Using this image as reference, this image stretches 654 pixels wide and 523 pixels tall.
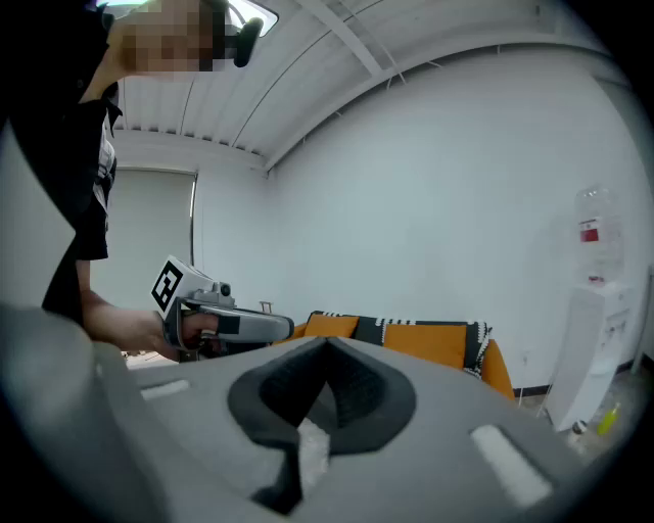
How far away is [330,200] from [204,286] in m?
1.53

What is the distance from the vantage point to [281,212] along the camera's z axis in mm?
2044

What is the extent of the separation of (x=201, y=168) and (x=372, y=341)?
2807 mm

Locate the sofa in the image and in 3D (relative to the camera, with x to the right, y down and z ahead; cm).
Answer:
(439, 342), at (66.9, 49.5, 74.2)

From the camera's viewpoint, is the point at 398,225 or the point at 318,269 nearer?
the point at 398,225

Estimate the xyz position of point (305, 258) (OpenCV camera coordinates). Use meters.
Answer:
(-0.263, -0.015, 1.724)

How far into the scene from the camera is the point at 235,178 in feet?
6.15

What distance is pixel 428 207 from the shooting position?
0.98m

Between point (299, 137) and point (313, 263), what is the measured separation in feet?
5.49

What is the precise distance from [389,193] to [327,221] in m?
0.66

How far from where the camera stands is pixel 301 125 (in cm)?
162.3

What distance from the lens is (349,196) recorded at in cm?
140.2

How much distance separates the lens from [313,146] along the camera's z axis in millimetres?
1739

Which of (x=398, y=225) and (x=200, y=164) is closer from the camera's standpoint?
(x=398, y=225)

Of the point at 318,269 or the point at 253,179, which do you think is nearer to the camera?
the point at 318,269

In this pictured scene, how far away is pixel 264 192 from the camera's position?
2181mm

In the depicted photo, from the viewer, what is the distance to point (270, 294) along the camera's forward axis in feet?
6.54

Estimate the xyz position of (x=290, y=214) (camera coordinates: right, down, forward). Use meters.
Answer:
(-0.487, -0.601, 1.922)
